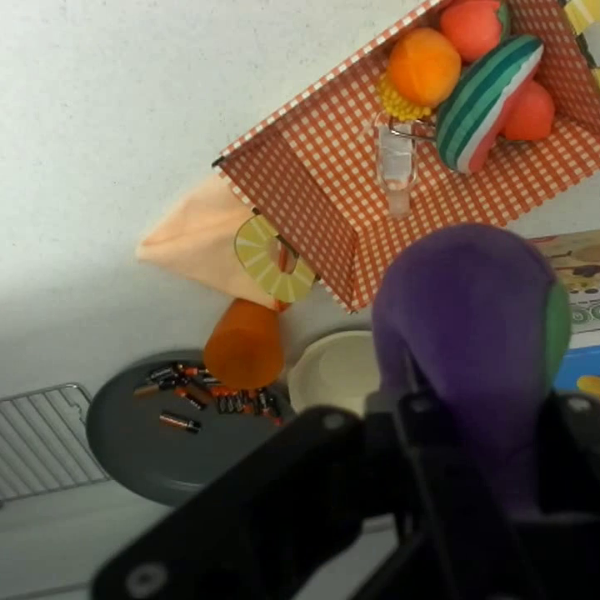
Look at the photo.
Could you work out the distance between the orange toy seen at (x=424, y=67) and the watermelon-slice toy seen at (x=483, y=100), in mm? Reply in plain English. The watermelon-slice toy seen at (x=483, y=100) lies at a distance from the orange toy seen at (x=424, y=67) of about 51mm.
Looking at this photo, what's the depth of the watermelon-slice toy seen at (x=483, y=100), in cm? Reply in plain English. The watermelon-slice toy seen at (x=483, y=100) sits 46.0cm from the camera.
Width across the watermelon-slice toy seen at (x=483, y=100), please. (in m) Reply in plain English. Edge to edge, the watermelon-slice toy seen at (x=483, y=100) spans 0.041m.
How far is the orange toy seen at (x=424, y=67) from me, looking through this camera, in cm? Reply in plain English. Along the camera's viewing axis, the orange toy seen at (x=424, y=67) is 45.5cm out.
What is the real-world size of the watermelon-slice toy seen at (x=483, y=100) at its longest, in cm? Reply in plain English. Based on the photo, the length of the watermelon-slice toy seen at (x=483, y=100) is estimated at 11.3cm.
